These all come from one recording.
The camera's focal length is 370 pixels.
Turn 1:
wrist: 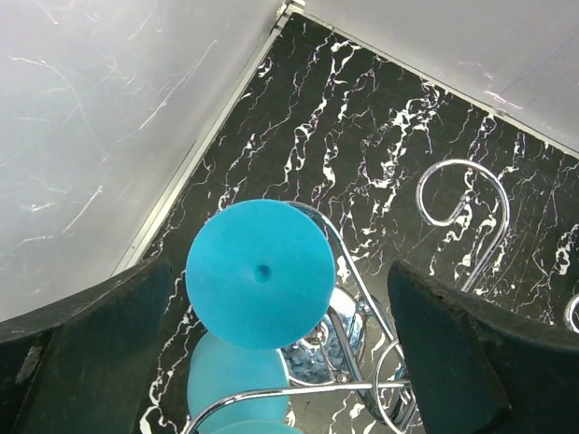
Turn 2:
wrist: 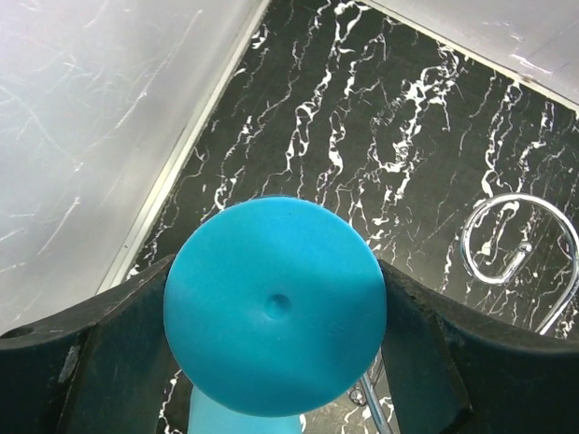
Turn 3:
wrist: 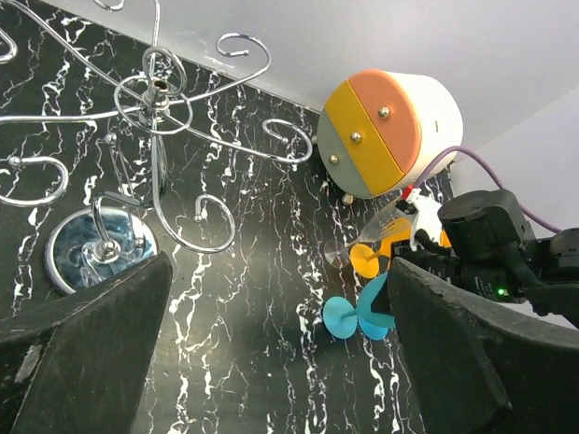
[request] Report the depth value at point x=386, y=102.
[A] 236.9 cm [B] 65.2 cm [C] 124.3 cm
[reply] B
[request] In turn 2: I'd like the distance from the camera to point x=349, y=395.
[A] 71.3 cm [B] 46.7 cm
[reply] B
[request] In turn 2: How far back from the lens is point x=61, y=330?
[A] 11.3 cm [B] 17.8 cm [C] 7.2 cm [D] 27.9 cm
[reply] C
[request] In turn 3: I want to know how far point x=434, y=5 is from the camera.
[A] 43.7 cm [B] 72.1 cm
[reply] B
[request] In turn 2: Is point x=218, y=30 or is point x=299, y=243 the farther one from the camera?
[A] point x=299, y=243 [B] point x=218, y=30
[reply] B
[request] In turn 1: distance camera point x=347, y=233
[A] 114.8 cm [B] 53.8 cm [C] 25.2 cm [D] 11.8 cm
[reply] B
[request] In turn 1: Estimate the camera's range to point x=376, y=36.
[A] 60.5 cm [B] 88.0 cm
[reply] A
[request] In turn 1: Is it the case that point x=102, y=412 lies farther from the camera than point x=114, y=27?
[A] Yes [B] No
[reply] B
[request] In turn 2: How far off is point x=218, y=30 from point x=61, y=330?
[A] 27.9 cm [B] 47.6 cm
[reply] B
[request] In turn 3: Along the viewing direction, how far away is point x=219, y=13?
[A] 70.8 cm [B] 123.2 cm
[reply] A
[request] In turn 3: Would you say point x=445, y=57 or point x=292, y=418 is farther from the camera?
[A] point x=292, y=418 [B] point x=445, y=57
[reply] B
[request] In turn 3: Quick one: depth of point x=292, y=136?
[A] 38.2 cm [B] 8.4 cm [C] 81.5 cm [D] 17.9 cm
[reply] C
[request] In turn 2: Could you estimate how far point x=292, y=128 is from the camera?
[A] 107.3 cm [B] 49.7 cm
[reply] B
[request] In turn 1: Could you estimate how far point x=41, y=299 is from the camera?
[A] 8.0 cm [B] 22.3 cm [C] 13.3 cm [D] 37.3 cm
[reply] D
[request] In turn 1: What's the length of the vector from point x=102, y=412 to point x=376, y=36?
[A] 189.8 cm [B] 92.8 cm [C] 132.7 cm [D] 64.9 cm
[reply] D
